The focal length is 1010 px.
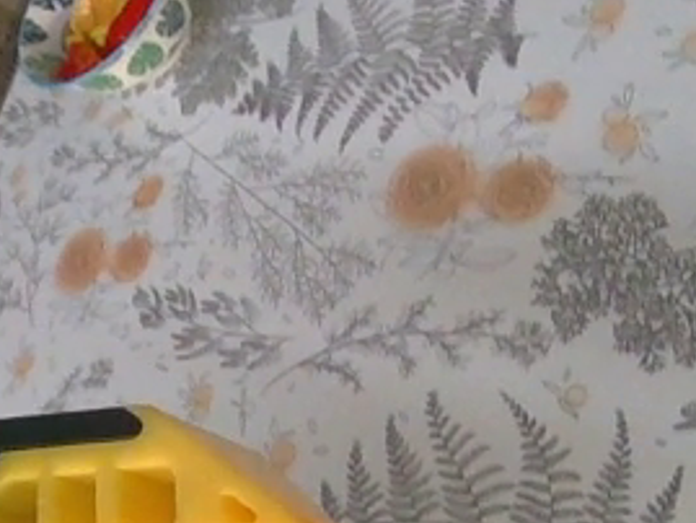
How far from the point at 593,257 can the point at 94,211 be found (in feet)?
0.966

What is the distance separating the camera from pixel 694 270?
0.370 m

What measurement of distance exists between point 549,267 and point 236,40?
9.57 inches

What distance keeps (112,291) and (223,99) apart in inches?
4.70

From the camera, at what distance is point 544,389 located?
0.381m

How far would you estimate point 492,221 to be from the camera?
1.384ft

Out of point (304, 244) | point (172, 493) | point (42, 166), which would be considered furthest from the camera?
point (42, 166)

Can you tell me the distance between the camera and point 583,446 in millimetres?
365

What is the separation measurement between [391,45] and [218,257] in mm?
131

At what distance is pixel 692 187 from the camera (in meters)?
0.384

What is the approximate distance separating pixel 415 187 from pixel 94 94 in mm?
257

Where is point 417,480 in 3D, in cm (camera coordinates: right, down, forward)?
(2.5, 8.3, 39.2)

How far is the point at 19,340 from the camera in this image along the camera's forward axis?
0.560 m

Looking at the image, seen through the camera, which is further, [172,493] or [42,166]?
[42,166]

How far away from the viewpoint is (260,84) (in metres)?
0.535

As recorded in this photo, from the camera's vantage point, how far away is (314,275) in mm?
461

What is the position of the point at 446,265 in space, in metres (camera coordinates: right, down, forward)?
(0.038, 0.002, 0.426)

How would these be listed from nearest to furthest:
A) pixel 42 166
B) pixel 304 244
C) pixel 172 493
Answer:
pixel 172 493 → pixel 304 244 → pixel 42 166

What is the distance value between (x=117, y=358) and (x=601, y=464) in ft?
0.833

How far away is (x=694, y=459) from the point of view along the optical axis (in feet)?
1.129

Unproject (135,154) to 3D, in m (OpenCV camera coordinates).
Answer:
(-0.122, -0.061, 0.570)

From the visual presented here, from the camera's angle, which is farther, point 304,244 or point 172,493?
point 304,244
